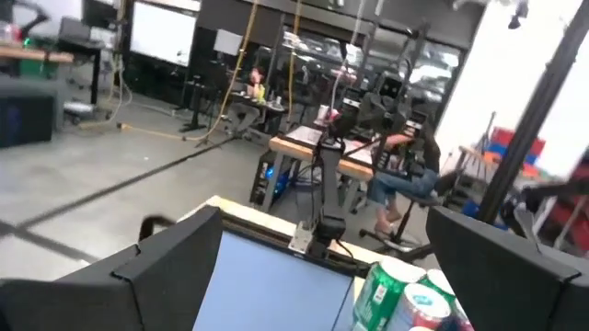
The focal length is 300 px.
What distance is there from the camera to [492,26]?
384.3 cm

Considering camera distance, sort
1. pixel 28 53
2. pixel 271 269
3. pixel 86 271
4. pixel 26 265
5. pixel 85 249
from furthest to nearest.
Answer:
pixel 28 53 > pixel 85 249 > pixel 26 265 > pixel 271 269 > pixel 86 271

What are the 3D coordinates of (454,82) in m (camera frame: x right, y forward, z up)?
(2.225, 4.194, 1.219)

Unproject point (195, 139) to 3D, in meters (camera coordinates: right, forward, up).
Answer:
(-1.479, 4.310, 0.417)

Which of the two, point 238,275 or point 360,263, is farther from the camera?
point 360,263

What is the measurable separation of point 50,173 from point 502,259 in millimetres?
3193

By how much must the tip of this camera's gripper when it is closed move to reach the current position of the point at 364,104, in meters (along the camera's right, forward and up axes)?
(0.140, 0.555, 0.161)

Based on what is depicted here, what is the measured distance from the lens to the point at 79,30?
3.563 m

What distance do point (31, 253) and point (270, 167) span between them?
1.725 metres

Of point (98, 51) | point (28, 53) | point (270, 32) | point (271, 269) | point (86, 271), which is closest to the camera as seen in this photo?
point (86, 271)

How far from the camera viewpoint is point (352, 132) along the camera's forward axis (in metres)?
0.655

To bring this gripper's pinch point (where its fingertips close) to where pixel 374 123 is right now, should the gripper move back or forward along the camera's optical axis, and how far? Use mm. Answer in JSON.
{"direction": "forward", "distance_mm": 546}

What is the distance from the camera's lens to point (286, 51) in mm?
4319

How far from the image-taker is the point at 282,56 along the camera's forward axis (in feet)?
14.231

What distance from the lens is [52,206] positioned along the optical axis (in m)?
2.081

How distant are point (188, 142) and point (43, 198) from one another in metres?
2.142

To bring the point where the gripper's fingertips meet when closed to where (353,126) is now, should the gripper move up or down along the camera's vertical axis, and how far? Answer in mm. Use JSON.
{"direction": "up", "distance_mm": 110}

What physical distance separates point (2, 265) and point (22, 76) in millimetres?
2222

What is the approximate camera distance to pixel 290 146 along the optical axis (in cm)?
205.7

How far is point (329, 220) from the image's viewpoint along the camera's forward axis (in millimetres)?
827

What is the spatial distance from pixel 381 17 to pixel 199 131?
3.202m

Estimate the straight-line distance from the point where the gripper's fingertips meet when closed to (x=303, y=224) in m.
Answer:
0.864

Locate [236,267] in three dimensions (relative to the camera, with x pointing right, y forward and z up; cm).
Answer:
(-15.1, 74.0, -24.7)

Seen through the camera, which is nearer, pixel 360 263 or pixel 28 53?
pixel 360 263

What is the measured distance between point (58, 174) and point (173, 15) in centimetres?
311.5

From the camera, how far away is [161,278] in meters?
0.068

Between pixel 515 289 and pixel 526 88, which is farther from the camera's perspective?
pixel 526 88
